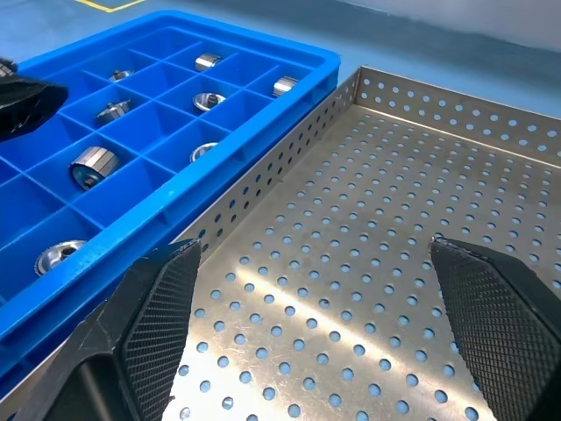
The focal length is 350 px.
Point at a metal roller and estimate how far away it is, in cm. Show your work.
Position in the image: (94, 166)
Edge pixels: (76, 182), (110, 150)
Size in the image = sqrt((110 - 76)^2 + (182 - 150)^2) = 47 px
Actual size ≈ 3.7 cm
Distance from the camera = focal length * actual size / size in the image = 350 * 3.7 / 47 = 27.6 cm
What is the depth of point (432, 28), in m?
0.499
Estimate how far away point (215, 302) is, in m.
0.227
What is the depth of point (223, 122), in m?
0.318
